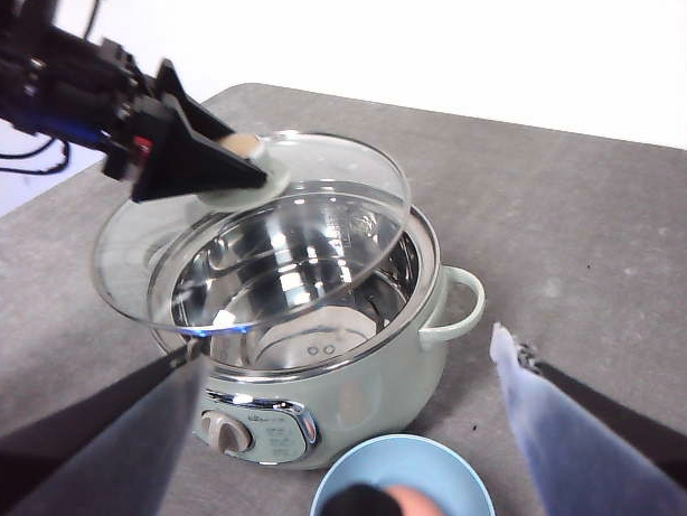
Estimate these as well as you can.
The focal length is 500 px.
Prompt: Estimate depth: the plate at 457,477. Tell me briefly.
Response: Somewhere near 0.358 m.

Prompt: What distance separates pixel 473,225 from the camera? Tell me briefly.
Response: 0.630 m.

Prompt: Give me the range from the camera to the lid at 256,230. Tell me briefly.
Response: Roughly 0.479 m.

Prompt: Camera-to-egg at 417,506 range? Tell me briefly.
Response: About 0.371 m.

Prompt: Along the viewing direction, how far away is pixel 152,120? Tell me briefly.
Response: About 0.310 m.

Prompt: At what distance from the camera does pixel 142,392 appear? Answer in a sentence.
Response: The camera is 0.098 m from pixel 142,392.

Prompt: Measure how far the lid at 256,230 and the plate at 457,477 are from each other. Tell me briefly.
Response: Estimated: 0.272 m.

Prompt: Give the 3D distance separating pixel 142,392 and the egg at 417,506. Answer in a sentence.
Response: It's about 0.328 m.

